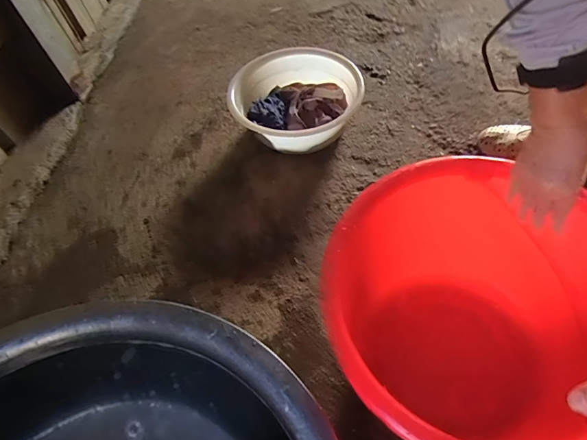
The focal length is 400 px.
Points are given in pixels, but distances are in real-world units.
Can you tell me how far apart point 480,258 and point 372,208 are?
284 millimetres

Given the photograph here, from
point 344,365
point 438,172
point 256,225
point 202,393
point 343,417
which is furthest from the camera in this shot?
point 256,225

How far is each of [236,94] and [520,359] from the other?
0.731 metres

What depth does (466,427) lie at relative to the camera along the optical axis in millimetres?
521

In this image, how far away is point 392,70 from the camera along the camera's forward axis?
3.336 ft

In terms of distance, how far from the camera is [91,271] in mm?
801

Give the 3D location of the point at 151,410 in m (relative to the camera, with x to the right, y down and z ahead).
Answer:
(-0.194, 0.266, 0.589)

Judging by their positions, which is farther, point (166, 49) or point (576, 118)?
point (166, 49)

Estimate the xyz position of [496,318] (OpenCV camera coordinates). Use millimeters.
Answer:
(320, 155, 592)

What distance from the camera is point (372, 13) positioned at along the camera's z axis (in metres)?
1.173

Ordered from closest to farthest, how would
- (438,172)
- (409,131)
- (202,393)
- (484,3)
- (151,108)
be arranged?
(438,172) → (202,393) → (409,131) → (151,108) → (484,3)

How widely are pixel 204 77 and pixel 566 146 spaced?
0.919 metres

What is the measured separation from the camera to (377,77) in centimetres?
101.9

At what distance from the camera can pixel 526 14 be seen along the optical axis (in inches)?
13.23

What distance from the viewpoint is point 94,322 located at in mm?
558

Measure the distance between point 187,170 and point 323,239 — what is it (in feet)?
1.168

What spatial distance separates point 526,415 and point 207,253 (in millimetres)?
583

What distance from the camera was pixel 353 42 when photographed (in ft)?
3.637

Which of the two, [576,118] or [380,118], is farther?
[380,118]

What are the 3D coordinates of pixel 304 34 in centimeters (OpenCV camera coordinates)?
(3.6, -54.6, 117.1)

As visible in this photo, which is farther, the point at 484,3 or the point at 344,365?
the point at 484,3

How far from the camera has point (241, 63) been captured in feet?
3.604

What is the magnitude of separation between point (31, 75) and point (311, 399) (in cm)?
92.1
